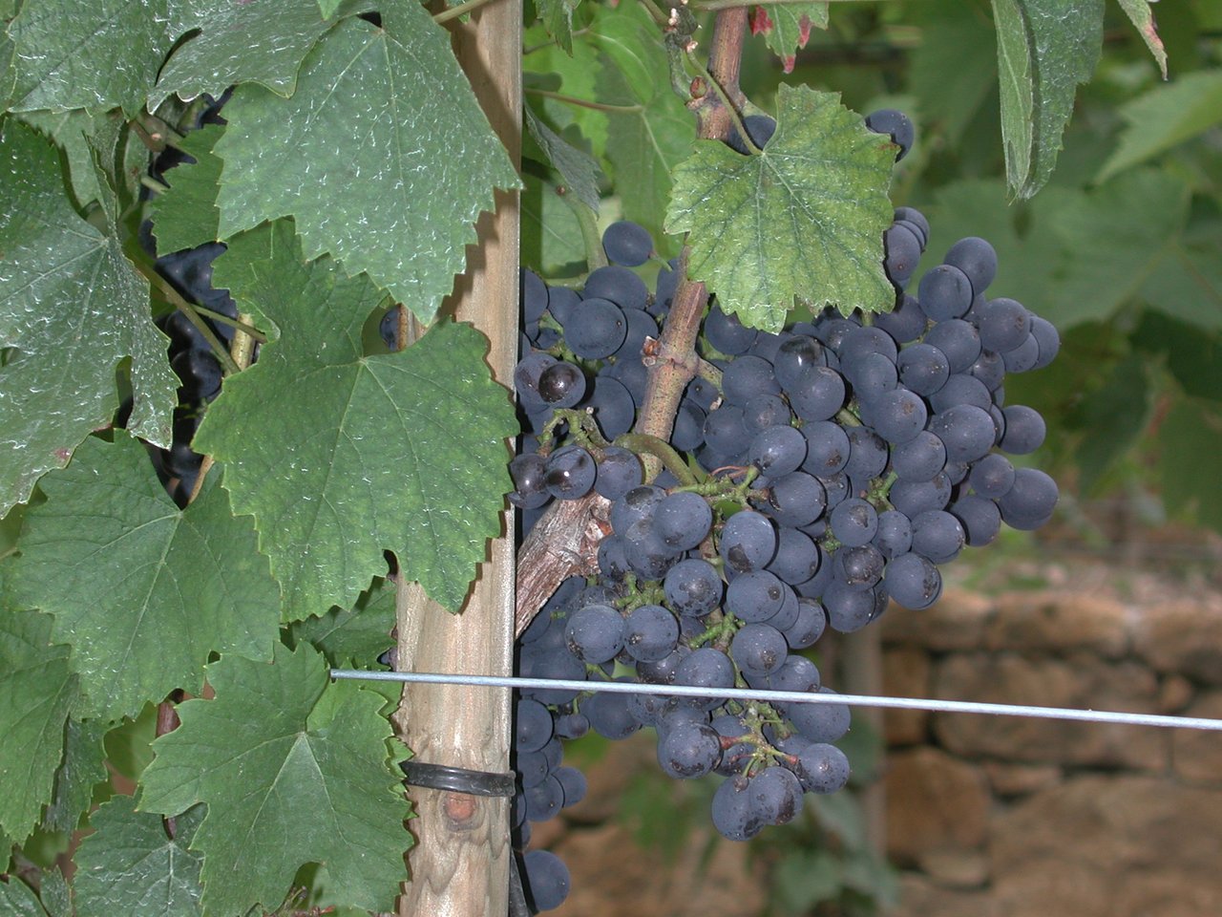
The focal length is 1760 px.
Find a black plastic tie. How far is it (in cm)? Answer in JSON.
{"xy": [459, 779], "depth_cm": 54.6}
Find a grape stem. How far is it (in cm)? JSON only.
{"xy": [666, 374], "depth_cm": 57.7}
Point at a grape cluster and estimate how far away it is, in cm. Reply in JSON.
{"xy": [760, 504], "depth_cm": 58.4}
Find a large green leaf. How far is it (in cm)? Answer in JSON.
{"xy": [357, 437], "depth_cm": 52.9}
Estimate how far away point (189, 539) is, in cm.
56.1
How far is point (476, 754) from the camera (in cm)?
55.1
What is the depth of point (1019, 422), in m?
0.63
